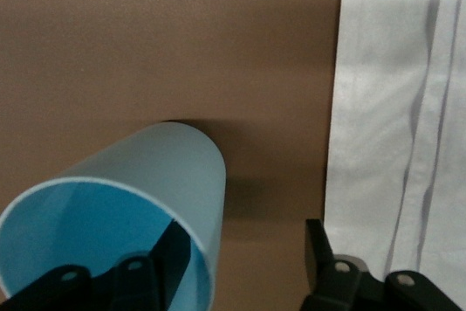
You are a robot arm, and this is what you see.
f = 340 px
For alignment with the cloth at pixel (457, 78), is a rightward move of the end effector required? (yes/no)
=> yes
For alignment with the light-blue cup at pixel (161, 175), is a rightward move of the end effector required? (yes/no)
=> no
How far ahead of the fingertips, along the gripper's axis, is the cloth at pixel (457, 78)? Reply in plain English.
=> The remaining forward travel before the fingers are even with the cloth at pixel (457, 78) is 0.9 centimeters.
